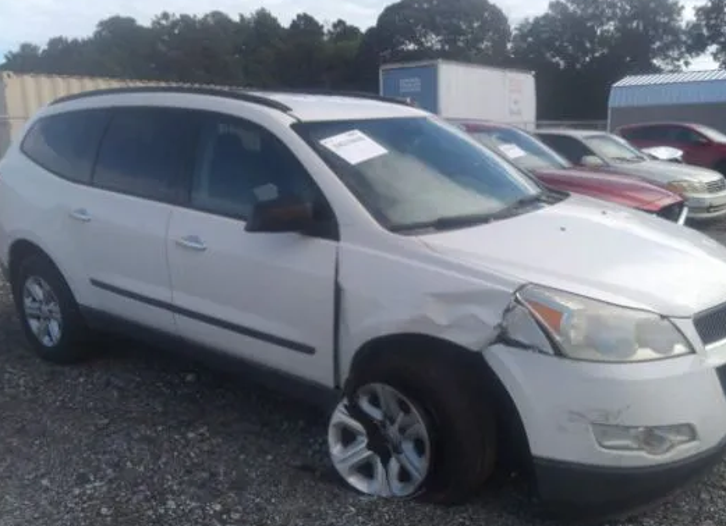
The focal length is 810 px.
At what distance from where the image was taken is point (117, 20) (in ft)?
241

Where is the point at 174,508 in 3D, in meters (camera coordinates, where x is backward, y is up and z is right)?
(-3.38, -1.02, -0.78)

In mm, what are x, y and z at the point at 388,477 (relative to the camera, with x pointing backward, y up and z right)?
(-3353, -897, 105)

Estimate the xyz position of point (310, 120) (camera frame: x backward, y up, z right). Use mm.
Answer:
(-3918, 686, -253)

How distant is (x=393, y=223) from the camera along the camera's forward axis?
3.44 m

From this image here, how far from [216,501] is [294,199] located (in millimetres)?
1327

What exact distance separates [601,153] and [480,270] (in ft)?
27.6

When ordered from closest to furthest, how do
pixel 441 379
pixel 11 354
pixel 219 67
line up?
pixel 441 379
pixel 11 354
pixel 219 67

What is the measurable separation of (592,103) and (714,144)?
142 ft

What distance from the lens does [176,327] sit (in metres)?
4.23

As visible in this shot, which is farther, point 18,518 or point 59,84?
point 59,84

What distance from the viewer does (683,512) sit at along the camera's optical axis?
327 cm

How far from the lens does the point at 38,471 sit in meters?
3.76

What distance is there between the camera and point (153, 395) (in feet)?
15.2

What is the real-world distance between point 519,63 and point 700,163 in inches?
1983

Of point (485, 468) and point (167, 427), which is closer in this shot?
point (485, 468)

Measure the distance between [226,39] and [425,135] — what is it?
66.8 m

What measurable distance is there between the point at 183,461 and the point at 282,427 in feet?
1.89

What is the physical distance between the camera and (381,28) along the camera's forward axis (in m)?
68.9

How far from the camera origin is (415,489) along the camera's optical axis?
325cm

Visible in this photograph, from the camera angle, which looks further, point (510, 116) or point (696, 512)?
point (510, 116)

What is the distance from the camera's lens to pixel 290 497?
3458 millimetres

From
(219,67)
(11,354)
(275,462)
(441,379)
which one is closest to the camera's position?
(441,379)
